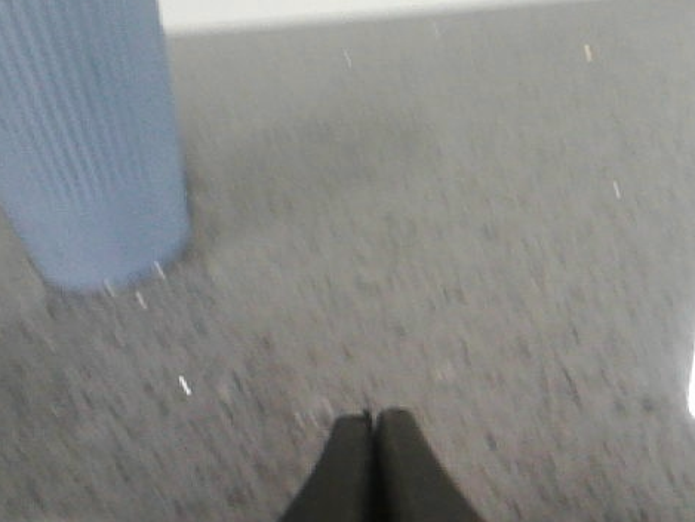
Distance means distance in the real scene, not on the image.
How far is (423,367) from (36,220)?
0.135 meters

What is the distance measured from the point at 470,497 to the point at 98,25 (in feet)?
0.536

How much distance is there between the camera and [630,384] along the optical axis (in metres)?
0.200

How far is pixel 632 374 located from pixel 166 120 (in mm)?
172

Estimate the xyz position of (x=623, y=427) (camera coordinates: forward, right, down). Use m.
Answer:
(0.187, 0.071, 0.043)

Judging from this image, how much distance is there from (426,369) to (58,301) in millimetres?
132

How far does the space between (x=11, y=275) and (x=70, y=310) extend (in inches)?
1.50

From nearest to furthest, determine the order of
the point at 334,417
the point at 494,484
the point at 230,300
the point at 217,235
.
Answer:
the point at 494,484, the point at 334,417, the point at 230,300, the point at 217,235

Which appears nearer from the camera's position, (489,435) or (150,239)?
(489,435)

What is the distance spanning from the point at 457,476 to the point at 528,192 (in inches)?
5.90

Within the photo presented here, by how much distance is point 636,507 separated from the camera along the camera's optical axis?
16.7 cm

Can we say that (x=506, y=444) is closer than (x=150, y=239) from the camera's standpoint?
Yes

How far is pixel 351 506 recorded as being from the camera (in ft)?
0.263

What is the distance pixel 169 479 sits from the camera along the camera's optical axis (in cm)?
18.7

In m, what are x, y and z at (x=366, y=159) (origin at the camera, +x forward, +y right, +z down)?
(0.336, 0.009, -0.047)

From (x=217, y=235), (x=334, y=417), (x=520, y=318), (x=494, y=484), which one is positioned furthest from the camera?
(x=217, y=235)

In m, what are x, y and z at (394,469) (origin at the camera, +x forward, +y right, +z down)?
(0.090, 0.006, 0.026)

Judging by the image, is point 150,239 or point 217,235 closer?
point 150,239

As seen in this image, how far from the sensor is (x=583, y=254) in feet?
0.836

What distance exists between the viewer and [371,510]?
8.7 centimetres

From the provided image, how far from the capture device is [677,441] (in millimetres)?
182

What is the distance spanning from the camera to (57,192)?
23.8 centimetres

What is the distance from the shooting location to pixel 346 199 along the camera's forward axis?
1.003 ft
